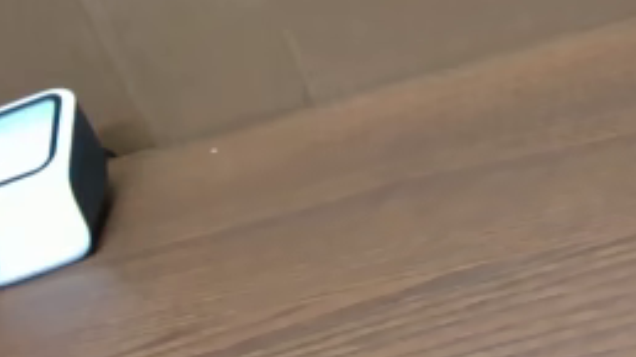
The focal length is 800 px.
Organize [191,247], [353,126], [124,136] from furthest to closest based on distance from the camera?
[124,136] > [353,126] > [191,247]

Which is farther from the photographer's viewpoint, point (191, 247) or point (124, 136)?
point (124, 136)

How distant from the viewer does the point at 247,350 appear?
1.365 ft

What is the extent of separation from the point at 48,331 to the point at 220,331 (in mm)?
130

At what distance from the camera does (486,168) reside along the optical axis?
477 millimetres

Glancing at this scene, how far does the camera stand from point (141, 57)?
0.661m

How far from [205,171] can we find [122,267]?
0.361 feet

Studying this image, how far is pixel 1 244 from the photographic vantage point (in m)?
0.560

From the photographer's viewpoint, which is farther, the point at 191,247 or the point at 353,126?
the point at 353,126

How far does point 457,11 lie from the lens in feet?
1.975

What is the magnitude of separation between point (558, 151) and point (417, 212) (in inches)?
3.57

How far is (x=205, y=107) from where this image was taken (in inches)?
26.65

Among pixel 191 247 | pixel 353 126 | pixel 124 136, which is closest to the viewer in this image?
pixel 191 247

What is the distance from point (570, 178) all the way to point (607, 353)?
0.439 feet

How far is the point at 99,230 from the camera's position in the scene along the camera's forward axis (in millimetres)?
602

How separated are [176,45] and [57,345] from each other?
0.869ft

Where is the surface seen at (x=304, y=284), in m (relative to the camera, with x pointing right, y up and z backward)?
(-0.007, -0.057, -0.448)

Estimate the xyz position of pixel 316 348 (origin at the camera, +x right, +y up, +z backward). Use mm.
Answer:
(0, -82, -398)

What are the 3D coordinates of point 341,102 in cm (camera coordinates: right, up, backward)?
(2.0, 6.2, -64.1)

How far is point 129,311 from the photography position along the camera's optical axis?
0.491m

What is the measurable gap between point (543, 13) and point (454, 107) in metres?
0.110

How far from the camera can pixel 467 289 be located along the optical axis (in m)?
0.392
